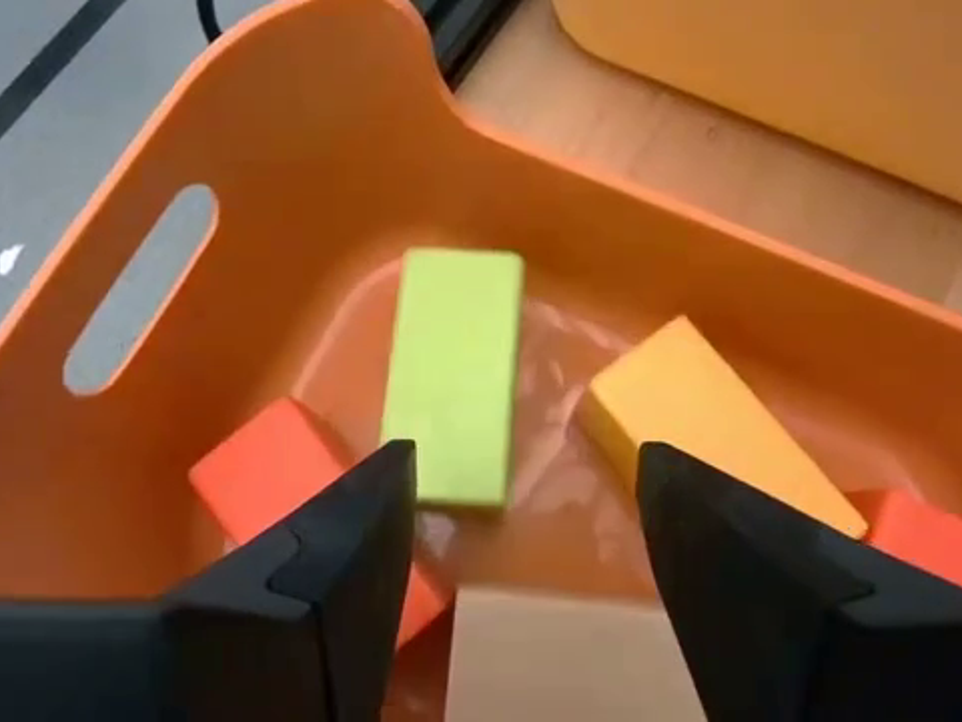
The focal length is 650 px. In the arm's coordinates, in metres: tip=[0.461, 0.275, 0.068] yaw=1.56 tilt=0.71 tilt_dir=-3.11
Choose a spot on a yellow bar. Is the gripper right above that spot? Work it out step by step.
Yellow bar: at (714, 422)
Going straight down, the gripper lands at: (518, 527)
Gap right in the picture ≈ 0.043 m
Gap up in the picture ≈ 0.018 m
Picture right, in the arm's axes = (cos(yaw), sin(yaw)) = (cos(1.56), sin(1.56)) = (0.011, 1.000)
Picture up, in the arm's axes = (-sin(yaw), cos(yaw)) = (-1.000, 0.011)
Move = gap right · picture right + gap up · picture up = 0.043 · (0.011, 1.000) + 0.018 · (-1.000, 0.011) = (-0.018, 0.043) m
New position = tip + move = (0.461, 0.275) + (-0.018, 0.043) = (0.443, 0.318) m
Distance to move = √((-0.018)² + 0.043²) = 0.047 m
Lined up (within 0.02 m)? 0.047 ≥ 0.02, so no
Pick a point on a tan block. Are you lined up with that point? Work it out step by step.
Tan block: at (534, 652)
Going straight down, the gripper lands at: (518, 527)
Gap right in the picture ≈ 0.001 m
Gap up in the picture ≈ -0.028 m
Picture right, in the arm's axes = (cos(yaw), sin(yaw)) = (cos(1.56), sin(1.56)) = (0.011, 1.000)
Picture up, in the arm's axes = (-sin(yaw), cos(yaw)) = (-1.000, 0.011)
Move = gap right · picture right + gap up · picture up = 0.001 · (0.011, 1.000) + (-0.028) · (-1.000, 0.011) = (0.028, 0.001) m
New position = tip + move = (0.461, 0.275) + (0.028, 0.001) = (0.489, 0.276) m
Distance to move = √(0.028² + 0.001²) = 0.028 m
Lined up (within 0.02 m)? 0.028 ≥ 0.02, so no
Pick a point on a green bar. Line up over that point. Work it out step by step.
Green bar: at (453, 374)
Going straight down, the gripper lands at: (518, 527)
Gap right in the picture ≈ -0.014 m
Gap up in the picture ≈ 0.031 m
Picture right, in the arm's axes = (cos(yaw), sin(yaw)) = (cos(1.56), sin(1.56)) = (0.011, 1.000)
Picture up, in the arm's axes = (-sin(yaw), cos(yaw)) = (-1.000, 0.011)
Move = gap right · picture right + gap up · picture up = -0.014 · (0.011, 1.000) + 0.031 · (-1.000, 0.011) = (-0.031, -0.014) m
New position = tip + move = (0.461, 0.275) + (-0.031, -0.014) = (0.430, 0.261) m
Distance to move = √((-0.031)² + (-0.014)²) = 0.034 m
Lined up to begin with (within 0.02 m)? 0.034 ≥ 0.02, so no
